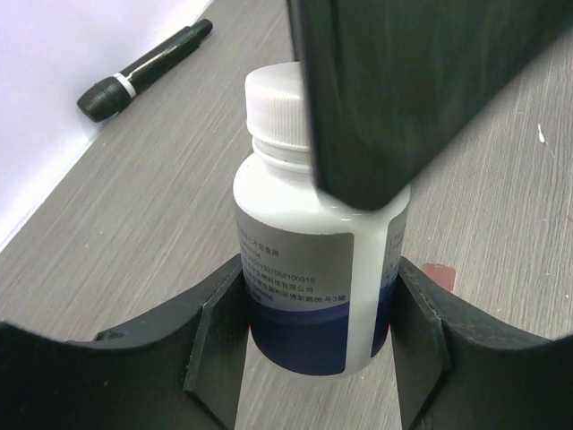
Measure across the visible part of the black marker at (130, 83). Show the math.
Physical span ≈ 22.7 cm
Opposite edges: (84, 113), (210, 33)
Span in pixels = √((210 − 84)² + (113 − 33)²) = 149 px
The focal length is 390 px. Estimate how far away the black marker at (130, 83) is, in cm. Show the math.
Depth = focal length × physical span ÷ span in pixels = 390 × 22.7 ÷ 149 = 59.4 cm
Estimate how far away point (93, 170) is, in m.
0.51
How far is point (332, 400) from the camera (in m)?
0.32
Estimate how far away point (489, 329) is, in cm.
7.6
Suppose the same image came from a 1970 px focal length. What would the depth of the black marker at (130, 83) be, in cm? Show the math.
Depth = focal length × physical span ÷ span in pixels = 1970 × 22.7 ÷ 149 = 300.1 cm
